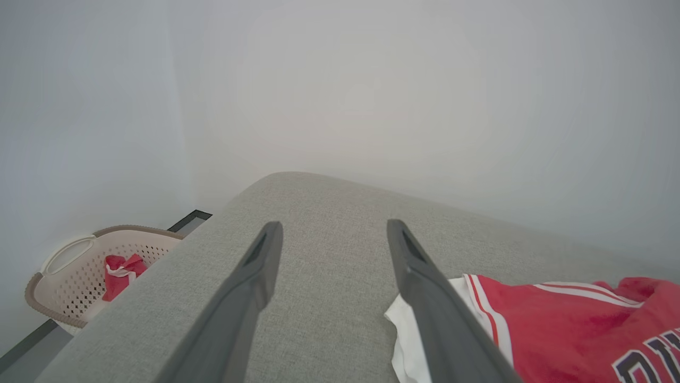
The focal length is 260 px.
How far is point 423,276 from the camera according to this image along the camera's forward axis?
0.242ft

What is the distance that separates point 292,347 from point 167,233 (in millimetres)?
567

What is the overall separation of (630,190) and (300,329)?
28.35 inches

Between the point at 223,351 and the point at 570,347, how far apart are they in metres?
0.254

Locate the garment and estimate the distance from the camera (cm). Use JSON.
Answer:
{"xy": [558, 330], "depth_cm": 20.2}

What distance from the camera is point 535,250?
1.119ft

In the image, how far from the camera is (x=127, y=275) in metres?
0.575

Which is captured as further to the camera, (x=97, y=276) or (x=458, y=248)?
(x=97, y=276)

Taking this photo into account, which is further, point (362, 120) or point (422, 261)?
point (362, 120)

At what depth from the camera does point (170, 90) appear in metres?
0.634

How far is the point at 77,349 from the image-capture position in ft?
0.693

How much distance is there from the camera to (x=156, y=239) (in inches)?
24.85

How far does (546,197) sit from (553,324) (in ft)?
1.540

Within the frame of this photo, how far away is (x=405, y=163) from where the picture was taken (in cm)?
60.0

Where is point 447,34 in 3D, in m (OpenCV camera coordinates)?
(0.193, -0.264, 0.458)

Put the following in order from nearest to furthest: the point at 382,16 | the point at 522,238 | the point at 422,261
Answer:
1. the point at 422,261
2. the point at 522,238
3. the point at 382,16

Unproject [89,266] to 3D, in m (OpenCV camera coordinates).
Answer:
(-0.536, 0.179, 0.539)

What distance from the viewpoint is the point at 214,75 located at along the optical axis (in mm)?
598
